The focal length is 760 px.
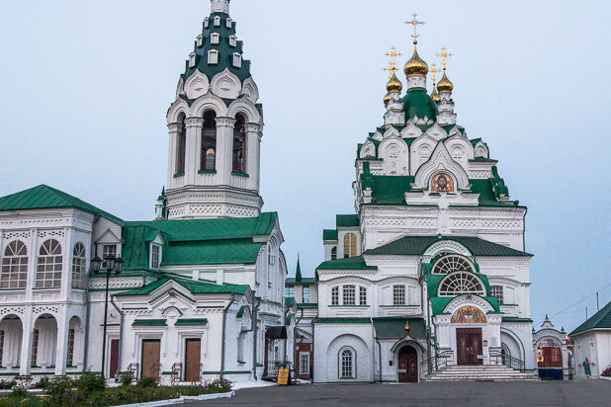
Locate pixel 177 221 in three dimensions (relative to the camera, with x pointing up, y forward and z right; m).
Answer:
(-1.08, 45.27, -7.55)

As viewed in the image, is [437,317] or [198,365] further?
[437,317]

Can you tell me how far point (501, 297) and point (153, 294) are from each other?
23.2m

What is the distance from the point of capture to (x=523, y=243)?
169 feet

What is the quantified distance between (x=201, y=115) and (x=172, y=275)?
39.8 ft

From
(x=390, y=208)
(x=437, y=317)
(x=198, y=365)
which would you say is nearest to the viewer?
(x=198, y=365)

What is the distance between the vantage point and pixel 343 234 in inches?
2254

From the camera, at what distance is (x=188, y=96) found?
165 ft

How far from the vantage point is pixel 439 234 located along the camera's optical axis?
5146cm

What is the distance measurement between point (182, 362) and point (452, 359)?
1544cm

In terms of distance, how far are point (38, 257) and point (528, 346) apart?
94.6ft

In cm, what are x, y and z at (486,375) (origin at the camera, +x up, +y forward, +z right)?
(-920, 4018, 968)

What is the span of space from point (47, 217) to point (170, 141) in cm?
1320

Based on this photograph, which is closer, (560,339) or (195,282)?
(195,282)

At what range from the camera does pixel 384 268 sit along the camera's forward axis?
48980 mm

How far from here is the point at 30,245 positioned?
3885 centimetres

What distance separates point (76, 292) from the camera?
1526 inches

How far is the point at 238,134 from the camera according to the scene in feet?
165

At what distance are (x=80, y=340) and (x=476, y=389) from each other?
20.5 metres

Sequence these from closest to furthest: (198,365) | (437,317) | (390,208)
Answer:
(198,365), (437,317), (390,208)

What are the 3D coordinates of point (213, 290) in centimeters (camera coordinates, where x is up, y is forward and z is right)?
(-416, 3637, -438)

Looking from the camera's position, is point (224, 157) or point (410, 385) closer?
point (410, 385)

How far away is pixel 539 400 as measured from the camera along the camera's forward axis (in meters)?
22.2
